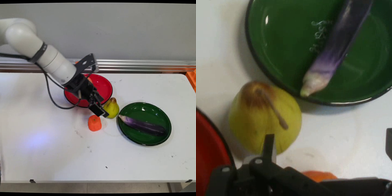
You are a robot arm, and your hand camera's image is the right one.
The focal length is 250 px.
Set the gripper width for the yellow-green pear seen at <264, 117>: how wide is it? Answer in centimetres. 7.4 cm or so.
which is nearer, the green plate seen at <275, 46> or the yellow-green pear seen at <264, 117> Pretty sure it's the yellow-green pear.
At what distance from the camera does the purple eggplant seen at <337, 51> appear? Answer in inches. The purple eggplant seen at <337, 51> sits about 12.3 in away.
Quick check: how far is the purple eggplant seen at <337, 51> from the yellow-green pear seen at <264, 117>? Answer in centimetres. Around 14.2 cm, point to point.
